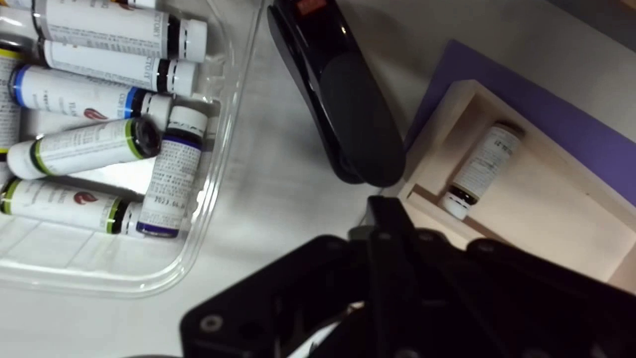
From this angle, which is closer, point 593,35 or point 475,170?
point 475,170

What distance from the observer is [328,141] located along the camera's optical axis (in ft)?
0.816

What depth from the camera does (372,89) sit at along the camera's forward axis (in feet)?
0.694

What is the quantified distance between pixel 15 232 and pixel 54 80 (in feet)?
0.288

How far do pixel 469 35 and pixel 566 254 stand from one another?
0.215 m

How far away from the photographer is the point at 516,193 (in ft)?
0.989

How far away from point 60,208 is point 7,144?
44 mm

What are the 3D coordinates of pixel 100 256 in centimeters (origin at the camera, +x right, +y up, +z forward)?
(-12.8, -4.4, 21.2)

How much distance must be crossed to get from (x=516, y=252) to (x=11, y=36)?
0.267 m

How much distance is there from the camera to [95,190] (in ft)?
0.769

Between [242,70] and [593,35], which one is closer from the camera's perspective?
[242,70]

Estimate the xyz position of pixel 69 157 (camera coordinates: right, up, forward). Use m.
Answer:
(-0.136, 0.013, 0.198)

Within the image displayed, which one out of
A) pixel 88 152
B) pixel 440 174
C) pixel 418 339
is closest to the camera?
pixel 418 339

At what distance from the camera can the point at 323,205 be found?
10.66 inches

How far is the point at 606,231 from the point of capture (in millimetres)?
332

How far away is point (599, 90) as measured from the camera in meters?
0.302

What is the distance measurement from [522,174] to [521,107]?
54 millimetres

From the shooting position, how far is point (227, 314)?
0.290ft

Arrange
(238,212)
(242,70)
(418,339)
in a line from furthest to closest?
(238,212) → (242,70) → (418,339)

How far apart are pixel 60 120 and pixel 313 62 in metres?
0.155

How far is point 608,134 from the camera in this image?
1.030 feet

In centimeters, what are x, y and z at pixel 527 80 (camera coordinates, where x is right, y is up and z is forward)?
(16.2, 7.8, 28.5)

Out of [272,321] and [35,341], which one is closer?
[272,321]
